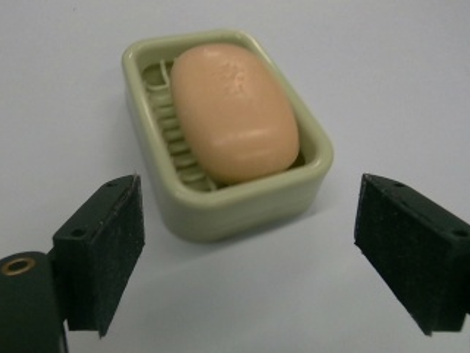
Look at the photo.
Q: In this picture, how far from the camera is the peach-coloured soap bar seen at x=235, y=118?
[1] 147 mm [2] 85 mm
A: 1
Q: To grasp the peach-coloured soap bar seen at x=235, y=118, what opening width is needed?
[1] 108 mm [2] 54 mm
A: 2
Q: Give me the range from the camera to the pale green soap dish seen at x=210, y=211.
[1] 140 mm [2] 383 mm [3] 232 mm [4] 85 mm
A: 1
